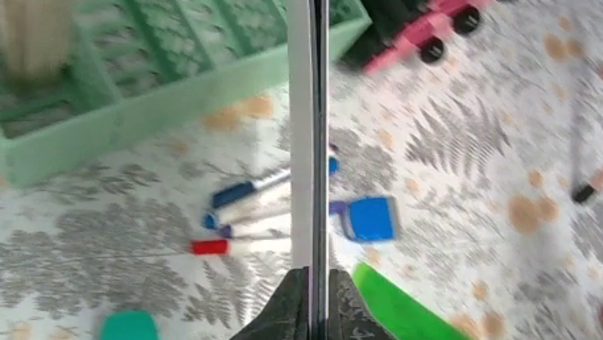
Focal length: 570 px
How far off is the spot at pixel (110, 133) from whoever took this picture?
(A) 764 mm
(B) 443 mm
B
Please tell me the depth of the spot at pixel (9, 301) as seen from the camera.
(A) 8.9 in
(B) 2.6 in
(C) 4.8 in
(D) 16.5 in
D
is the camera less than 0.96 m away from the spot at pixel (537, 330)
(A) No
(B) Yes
B
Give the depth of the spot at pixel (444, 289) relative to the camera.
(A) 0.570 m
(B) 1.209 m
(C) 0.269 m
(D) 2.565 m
A
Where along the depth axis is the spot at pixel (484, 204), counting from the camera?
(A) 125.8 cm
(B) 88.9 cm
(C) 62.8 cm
C
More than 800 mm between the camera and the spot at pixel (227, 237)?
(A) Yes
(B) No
B
